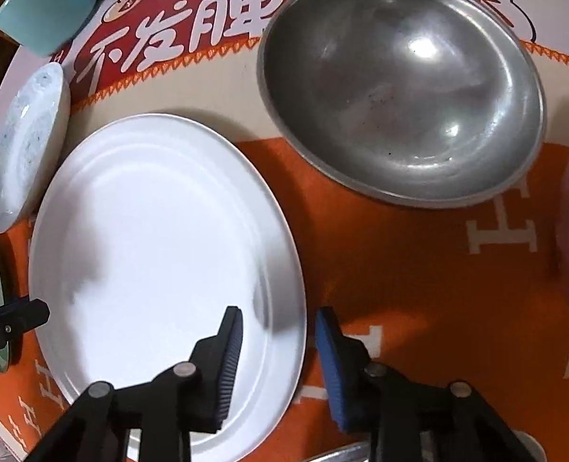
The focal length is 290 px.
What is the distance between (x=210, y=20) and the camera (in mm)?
171

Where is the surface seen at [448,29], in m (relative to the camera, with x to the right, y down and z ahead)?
(0.069, -0.085, 0.084)

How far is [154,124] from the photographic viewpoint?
5.84 inches

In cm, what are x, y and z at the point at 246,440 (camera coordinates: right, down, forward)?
(-1.9, 10.9, 12.1)

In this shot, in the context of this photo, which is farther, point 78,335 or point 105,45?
point 105,45

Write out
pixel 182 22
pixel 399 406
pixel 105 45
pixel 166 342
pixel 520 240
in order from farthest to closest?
1. pixel 105 45
2. pixel 182 22
3. pixel 166 342
4. pixel 520 240
5. pixel 399 406

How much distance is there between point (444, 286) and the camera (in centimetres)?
12.2

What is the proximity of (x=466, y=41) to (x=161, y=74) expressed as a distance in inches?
7.49

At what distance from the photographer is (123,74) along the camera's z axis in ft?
0.612

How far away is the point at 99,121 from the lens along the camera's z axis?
18.5cm

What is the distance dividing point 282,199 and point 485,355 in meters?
0.135

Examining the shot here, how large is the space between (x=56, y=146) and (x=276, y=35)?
19.3 centimetres

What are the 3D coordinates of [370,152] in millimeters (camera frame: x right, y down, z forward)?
(31, -28, 98)

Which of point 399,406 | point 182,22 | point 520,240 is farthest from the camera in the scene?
point 182,22

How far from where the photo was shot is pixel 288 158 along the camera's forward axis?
0.145 m

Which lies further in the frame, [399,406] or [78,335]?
[78,335]

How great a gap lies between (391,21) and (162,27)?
191 millimetres

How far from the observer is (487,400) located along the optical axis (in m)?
0.108

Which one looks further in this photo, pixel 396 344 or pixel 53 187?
pixel 53 187

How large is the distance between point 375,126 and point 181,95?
0.130m

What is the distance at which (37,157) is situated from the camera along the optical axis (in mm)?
201

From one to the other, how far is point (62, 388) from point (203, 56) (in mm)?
273

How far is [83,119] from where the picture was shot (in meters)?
0.192
